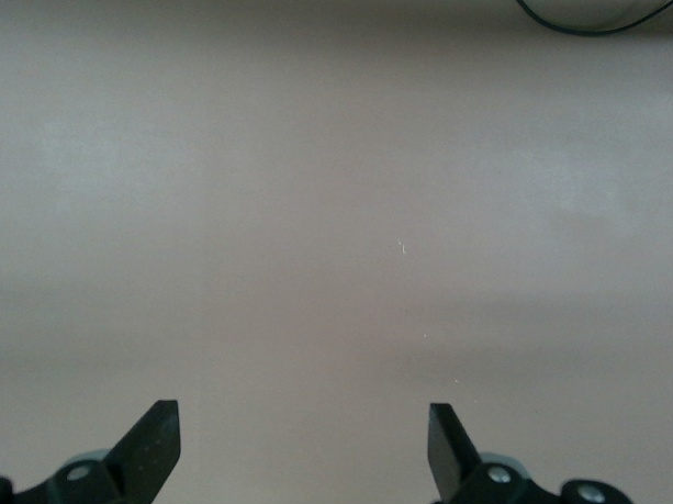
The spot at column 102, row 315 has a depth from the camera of 0.549 meters.
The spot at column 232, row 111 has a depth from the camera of 0.538 meters.
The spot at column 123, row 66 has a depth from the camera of 0.527 meters.
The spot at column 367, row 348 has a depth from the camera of 0.570 meters.
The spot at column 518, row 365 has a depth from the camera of 0.581 meters.
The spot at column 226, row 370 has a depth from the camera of 0.562 meters.
